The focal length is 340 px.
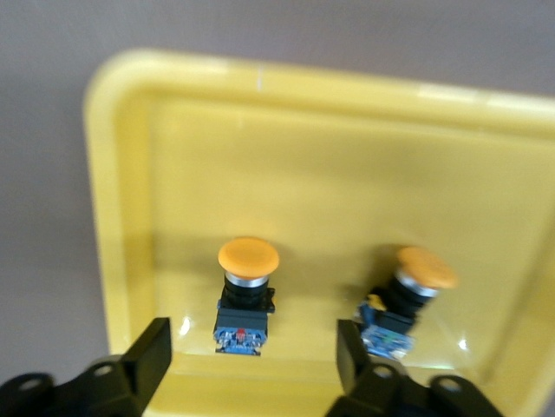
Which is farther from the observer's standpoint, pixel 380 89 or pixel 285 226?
pixel 285 226

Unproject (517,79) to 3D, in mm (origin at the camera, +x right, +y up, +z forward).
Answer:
(144, 79, 202)

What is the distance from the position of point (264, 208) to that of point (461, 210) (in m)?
0.138

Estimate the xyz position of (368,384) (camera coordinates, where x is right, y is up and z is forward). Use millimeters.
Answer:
(28, -54, 103)

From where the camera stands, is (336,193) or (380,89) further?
(336,193)

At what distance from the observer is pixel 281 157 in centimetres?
21.6

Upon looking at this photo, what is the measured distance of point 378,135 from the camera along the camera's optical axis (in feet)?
0.696

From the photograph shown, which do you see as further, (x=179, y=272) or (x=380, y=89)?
(x=179, y=272)

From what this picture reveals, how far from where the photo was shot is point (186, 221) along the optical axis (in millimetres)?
232

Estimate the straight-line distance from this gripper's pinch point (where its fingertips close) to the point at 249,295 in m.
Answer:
0.055

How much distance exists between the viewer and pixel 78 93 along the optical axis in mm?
198

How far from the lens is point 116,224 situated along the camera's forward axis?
0.655 feet

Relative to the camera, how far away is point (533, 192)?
230mm

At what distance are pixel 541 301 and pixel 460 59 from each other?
0.191 metres

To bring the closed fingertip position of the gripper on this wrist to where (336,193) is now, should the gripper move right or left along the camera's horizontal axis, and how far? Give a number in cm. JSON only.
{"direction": "right", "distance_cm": 4.9}

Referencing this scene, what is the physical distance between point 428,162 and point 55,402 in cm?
22.3

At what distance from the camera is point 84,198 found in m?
0.224

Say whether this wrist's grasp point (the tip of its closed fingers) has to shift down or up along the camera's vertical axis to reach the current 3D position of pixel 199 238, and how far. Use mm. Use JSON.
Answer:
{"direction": "up", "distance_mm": 40}

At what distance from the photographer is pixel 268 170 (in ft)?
0.720

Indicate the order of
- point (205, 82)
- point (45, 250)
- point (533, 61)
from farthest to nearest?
point (45, 250)
point (533, 61)
point (205, 82)

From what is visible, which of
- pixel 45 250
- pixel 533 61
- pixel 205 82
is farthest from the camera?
pixel 45 250

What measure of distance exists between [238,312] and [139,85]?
149 millimetres

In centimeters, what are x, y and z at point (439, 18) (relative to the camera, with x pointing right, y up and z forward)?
(9.0, 10.8, 18.8)

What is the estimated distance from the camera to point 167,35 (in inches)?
7.40

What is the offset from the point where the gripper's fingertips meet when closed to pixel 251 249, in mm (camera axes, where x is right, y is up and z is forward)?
(-8, 33, 62)

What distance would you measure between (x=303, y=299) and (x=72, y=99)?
0.673ft

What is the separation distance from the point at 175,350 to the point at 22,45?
232 mm
